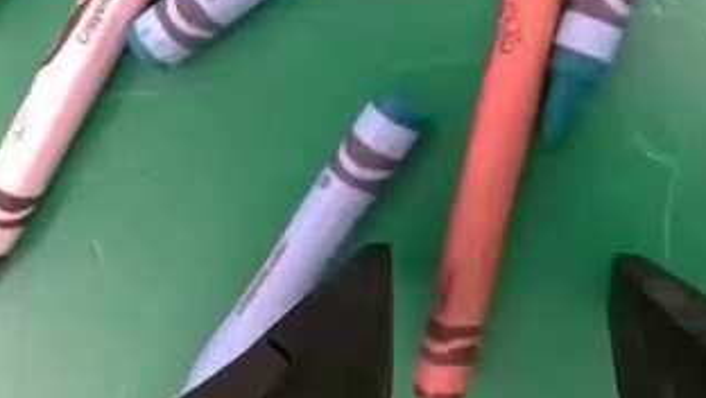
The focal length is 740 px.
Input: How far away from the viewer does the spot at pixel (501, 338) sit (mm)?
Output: About 109 mm.
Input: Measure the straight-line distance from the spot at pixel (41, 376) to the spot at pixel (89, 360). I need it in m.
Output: About 0.010 m.
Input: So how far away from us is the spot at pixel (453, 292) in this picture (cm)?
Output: About 10.4 cm.
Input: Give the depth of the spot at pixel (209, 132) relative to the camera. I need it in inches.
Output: About 4.5 in.
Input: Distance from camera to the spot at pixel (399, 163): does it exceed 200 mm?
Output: No.
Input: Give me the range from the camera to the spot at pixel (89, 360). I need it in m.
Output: About 0.127 m.
